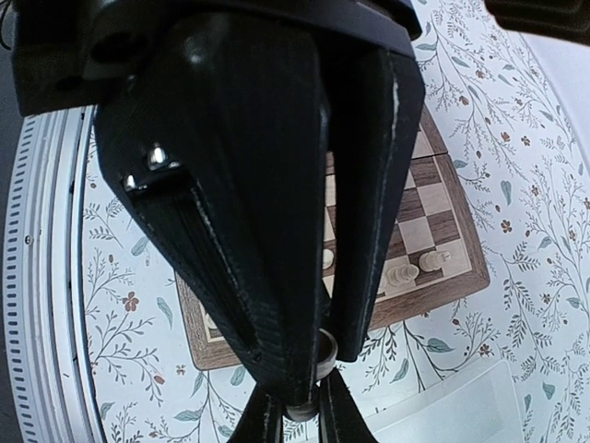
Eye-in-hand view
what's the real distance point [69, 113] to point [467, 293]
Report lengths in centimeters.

50.8 cm.

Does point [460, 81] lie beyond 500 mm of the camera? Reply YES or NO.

NO.

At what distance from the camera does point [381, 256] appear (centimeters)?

7.0 cm.

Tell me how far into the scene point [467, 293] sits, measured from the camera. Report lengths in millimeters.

263 mm.

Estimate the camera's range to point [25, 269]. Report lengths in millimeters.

264 mm.

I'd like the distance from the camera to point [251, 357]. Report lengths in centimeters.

6.7 cm.

